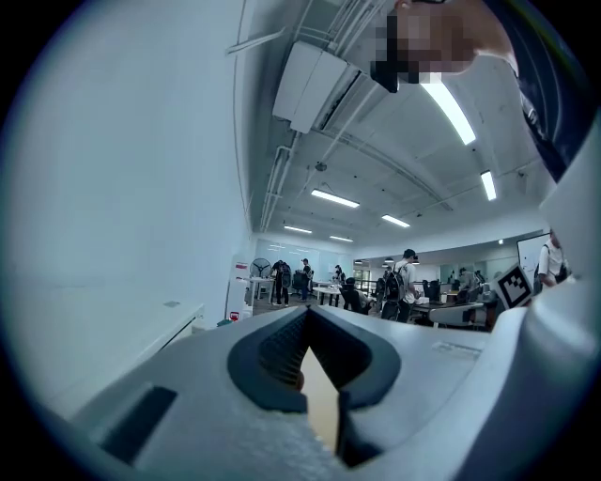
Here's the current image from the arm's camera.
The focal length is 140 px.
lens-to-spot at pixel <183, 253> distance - 25.5 inches
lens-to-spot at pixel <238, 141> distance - 43.5 inches
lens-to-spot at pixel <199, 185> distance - 26.9 inches
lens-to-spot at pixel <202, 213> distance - 32.2 inches
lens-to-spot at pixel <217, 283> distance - 59.1 inches
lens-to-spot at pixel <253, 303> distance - 136.0 inches
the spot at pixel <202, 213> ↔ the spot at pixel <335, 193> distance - 161.4 inches
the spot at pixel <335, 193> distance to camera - 170.6 inches
